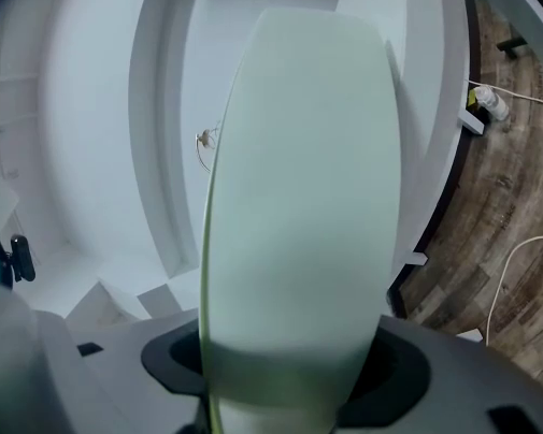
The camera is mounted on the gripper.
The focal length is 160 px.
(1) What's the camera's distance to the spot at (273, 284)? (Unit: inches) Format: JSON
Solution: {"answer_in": 2.6}
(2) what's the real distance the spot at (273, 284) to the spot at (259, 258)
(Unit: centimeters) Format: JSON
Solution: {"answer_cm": 1.3}
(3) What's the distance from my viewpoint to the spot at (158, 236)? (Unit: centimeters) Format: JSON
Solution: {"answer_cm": 79.4}
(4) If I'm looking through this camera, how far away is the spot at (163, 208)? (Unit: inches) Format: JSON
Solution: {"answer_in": 31.5}
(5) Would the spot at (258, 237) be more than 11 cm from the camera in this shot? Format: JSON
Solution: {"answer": false}
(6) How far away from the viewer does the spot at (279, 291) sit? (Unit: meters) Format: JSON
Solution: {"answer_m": 0.065}
